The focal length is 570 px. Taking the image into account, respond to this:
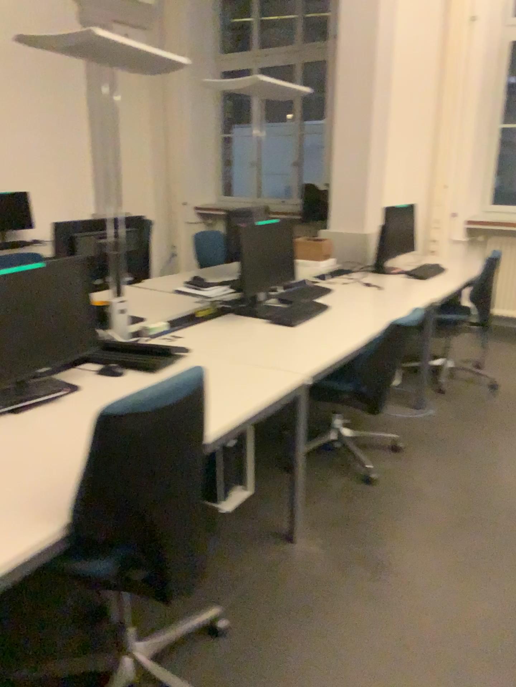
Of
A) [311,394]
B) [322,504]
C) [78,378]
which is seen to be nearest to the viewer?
[78,378]

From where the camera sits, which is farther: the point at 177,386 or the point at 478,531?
the point at 478,531

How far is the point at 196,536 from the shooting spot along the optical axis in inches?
91.7

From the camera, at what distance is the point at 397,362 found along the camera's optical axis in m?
4.16

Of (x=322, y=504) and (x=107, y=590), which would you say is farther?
(x=322, y=504)

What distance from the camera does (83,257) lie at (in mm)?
2305

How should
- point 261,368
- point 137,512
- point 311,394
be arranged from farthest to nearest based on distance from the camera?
point 311,394
point 261,368
point 137,512

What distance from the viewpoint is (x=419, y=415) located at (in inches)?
137

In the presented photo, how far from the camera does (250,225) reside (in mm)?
3059

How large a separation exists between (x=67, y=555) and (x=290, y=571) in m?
0.98

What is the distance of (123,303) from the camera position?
3.18m

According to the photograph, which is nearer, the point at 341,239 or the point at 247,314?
the point at 247,314

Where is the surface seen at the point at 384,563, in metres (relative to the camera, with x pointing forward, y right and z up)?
(2.20, 0.49, -0.88)

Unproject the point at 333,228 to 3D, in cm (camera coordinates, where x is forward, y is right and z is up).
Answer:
(479, 64, 91)

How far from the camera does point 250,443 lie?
8.12 ft

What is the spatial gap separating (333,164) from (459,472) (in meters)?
2.82

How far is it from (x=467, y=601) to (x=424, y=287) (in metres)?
2.08

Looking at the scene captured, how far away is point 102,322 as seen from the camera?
276 centimetres

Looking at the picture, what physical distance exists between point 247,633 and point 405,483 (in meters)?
1.20

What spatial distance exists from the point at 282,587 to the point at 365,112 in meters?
3.74

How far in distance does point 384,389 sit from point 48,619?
246 centimetres

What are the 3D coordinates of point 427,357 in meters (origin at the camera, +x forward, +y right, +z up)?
(4.20, 1.26, -0.16)

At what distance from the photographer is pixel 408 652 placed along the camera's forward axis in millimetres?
1797
